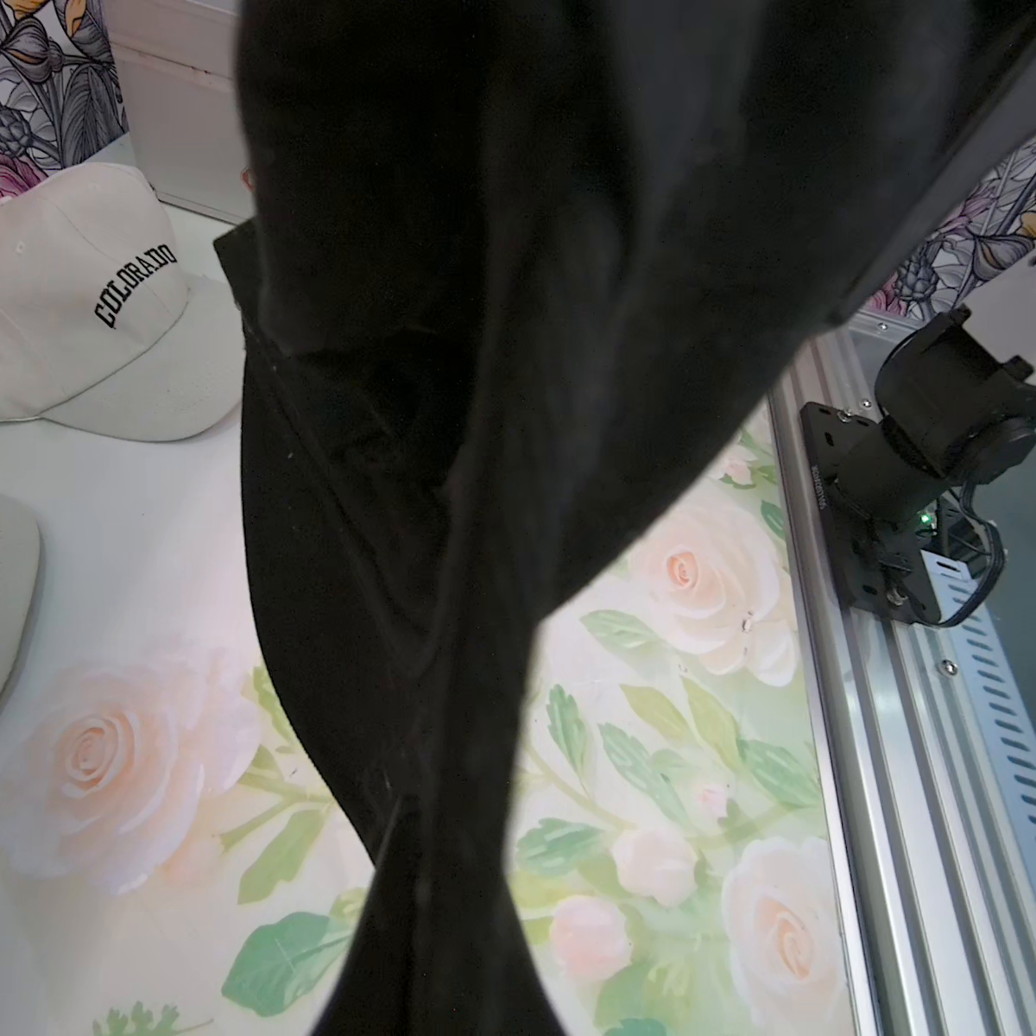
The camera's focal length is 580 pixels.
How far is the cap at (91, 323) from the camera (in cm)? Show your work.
True size ≈ 18.8 cm
Opposite edges: (83, 429), (105, 164)
Apparent size = √((105 − 83)² + (429 − 164)²) = 266 px
Distance = focal length × true size ÷ apparent size = 580 × 18.8 ÷ 266 = 41.0 cm
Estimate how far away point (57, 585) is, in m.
0.33
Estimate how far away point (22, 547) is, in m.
0.33
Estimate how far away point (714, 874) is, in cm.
30.0
